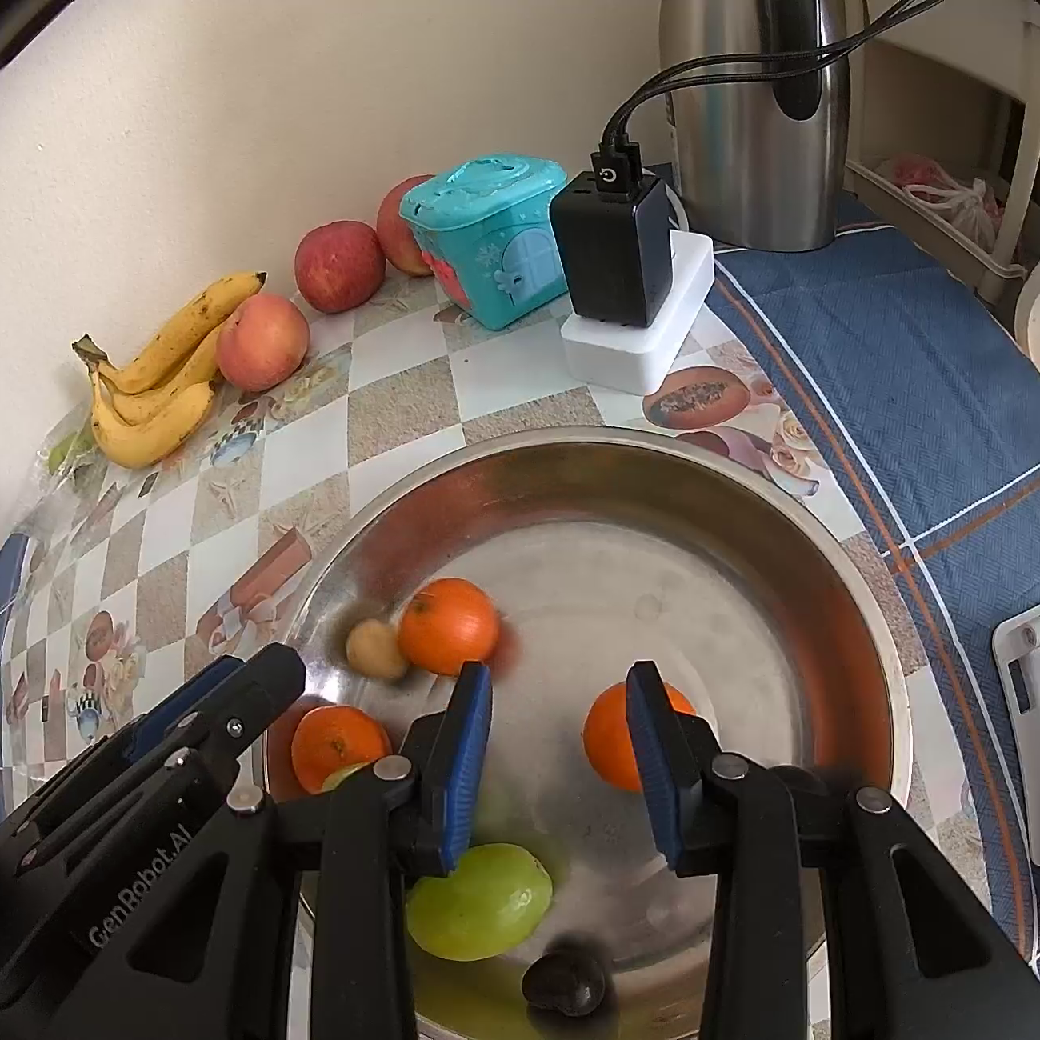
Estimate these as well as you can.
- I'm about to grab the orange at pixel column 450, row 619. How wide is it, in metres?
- approx. 0.035 metres
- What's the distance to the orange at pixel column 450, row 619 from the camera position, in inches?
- approx. 6.7 inches
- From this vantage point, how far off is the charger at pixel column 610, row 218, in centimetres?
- approx. 15.5 centimetres
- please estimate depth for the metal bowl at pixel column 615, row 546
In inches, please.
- approx. 7.6 inches
